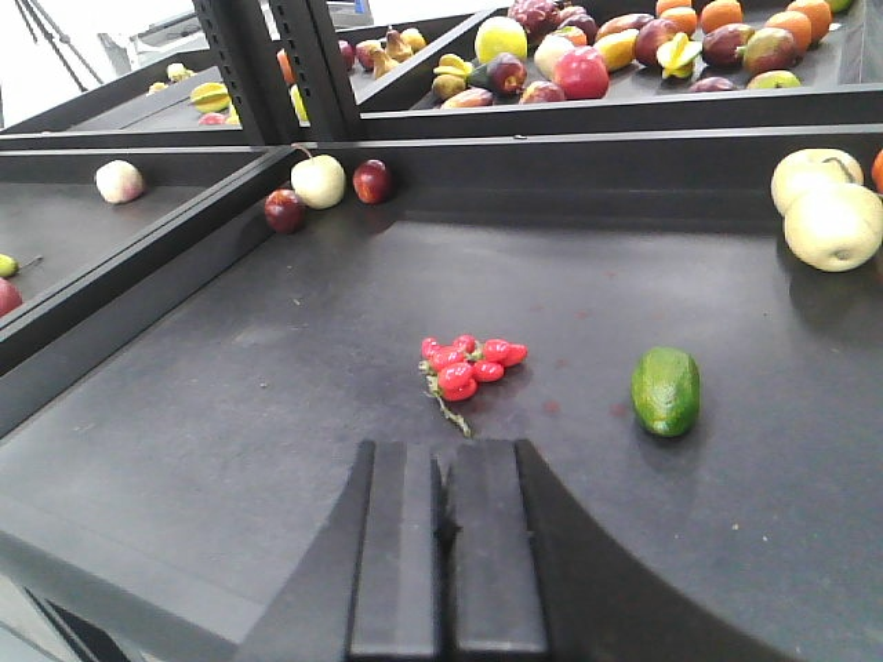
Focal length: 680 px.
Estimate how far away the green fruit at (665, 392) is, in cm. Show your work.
True size ≈ 4.7 cm
Endpoints: (632, 392), (698, 392)
Size in the image = 698 - 632 = 66 px
Distance from the camera = focal length × true size / size in the image = 680 × 4.7 / 66 = 48.4 cm
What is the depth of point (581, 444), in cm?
53.5
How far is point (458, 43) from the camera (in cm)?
153.2
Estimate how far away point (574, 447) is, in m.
0.536
